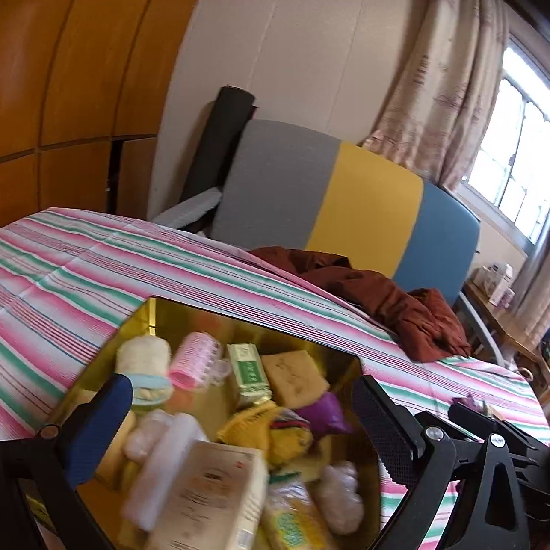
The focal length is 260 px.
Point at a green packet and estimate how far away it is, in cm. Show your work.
Pixel: (249, 376)
Endpoints: (233, 376), (264, 371)
Size in pixels = √((264 - 233)² + (376 - 371)²) = 31 px
True size ≈ 3.4 cm
Depth = focal length · true size / size in pixels = 260 · 3.4 / 31 = 28.5 cm
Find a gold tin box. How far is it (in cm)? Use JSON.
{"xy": [166, 316], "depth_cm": 32.3}
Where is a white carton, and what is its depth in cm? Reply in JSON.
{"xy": [213, 491], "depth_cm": 13.5}
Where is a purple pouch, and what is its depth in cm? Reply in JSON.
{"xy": [324, 412], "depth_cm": 24.1}
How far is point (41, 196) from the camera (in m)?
0.630
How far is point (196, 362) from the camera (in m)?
0.270
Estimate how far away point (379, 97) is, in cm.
81.2
